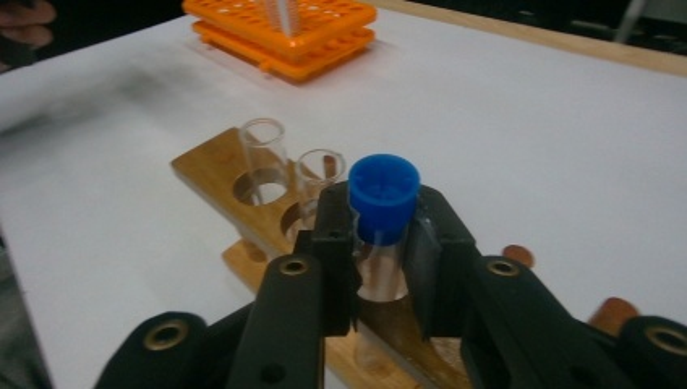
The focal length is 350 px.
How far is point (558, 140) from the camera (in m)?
0.274
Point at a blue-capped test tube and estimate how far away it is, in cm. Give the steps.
Pixel: (383, 175)
Opposite edges: (384, 154), (384, 300)
Size in the image = 300 − 154 = 146 px
Physical size ≈ 3.8 cm
Distance = focal length × physical size ÷ size in the image = 350 × 3.8 ÷ 146 = 9.1 cm
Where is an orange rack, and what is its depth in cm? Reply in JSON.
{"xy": [232, 28], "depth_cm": 39.4}
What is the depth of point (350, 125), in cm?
31.1
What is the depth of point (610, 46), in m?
0.415
